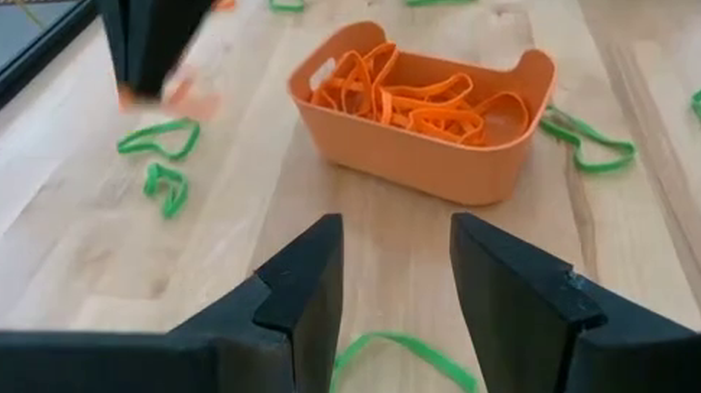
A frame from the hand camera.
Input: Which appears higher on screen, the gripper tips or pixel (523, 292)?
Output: The gripper tips
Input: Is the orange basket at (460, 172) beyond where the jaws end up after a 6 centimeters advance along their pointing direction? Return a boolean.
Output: True
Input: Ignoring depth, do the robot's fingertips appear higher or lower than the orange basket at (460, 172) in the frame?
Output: Lower
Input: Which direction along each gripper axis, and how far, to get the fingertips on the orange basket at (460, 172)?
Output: 4.7 centimeters right / 3.7 centimeters down / 13.8 centimeters forward
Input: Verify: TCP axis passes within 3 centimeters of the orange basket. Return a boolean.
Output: False
